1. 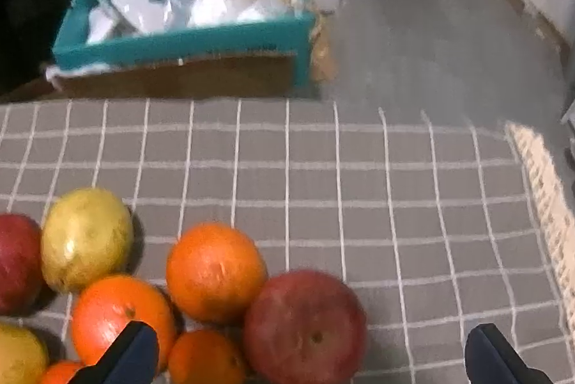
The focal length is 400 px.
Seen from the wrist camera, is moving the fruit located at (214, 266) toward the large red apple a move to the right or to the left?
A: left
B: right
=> B
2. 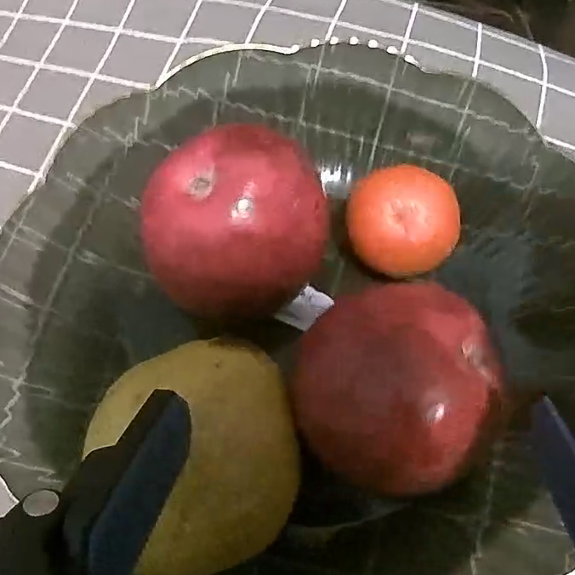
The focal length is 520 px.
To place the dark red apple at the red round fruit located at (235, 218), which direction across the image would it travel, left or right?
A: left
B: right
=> A
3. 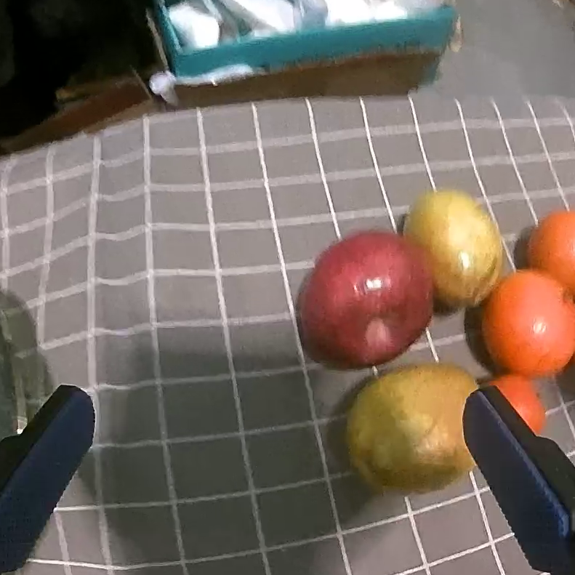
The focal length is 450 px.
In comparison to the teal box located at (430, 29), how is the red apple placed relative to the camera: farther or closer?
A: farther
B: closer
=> B
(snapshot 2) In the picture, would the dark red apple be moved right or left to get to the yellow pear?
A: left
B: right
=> A
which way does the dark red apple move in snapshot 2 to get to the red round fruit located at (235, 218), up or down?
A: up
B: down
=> A
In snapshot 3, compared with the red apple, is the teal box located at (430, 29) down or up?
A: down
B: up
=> B
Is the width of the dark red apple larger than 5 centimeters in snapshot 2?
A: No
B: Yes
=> B
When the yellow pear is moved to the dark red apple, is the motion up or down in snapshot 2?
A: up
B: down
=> A
